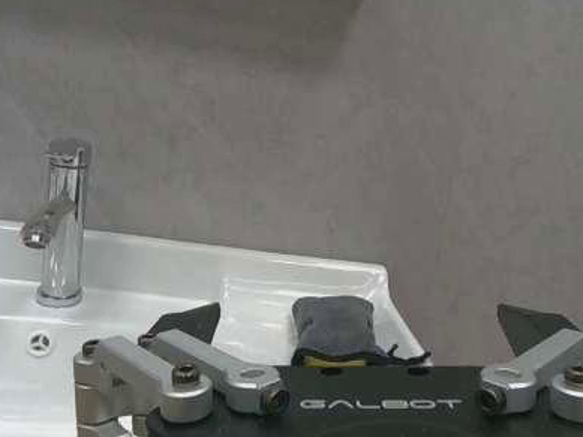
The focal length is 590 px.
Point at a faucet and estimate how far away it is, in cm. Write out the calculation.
Position in the image: (66, 150)
Edges: (48, 306), (59, 140)
Apparent span = sqrt((59 - 48)^2 + (306 - 140)^2) = 166 px
True span ≈ 19.6 cm
Distance = focal length * true span / apparent span = 590 * 19.6 / 166 = 69.7 cm
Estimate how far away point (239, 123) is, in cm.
75.8
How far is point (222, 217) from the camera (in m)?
0.777
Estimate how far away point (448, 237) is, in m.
0.837
